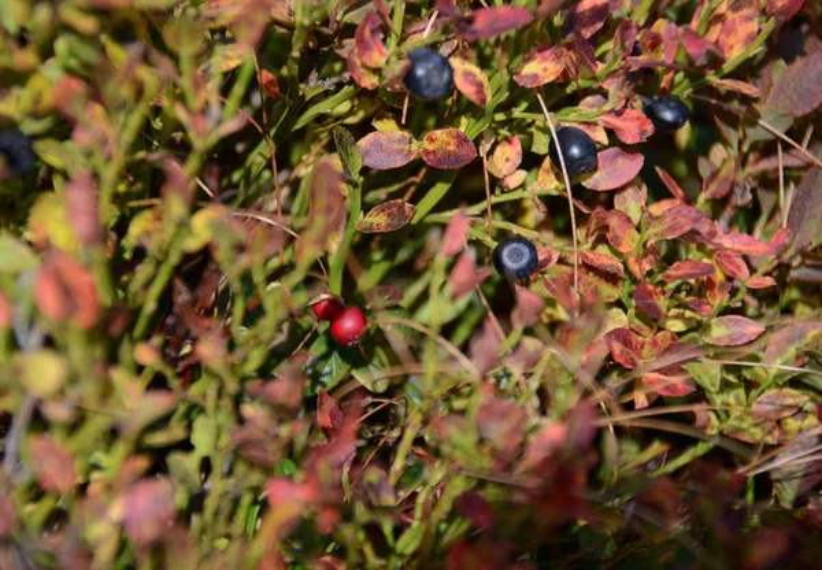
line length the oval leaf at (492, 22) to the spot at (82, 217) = 7.3 centimetres
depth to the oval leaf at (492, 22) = 20.6 centimetres
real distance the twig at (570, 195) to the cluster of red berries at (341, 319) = 4.4 centimetres
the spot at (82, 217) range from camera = 16.5 centimetres
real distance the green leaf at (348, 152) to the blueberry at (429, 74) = 1.9 centimetres
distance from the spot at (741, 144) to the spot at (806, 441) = 6.0 centimetres
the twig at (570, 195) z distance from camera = 23.1 centimetres
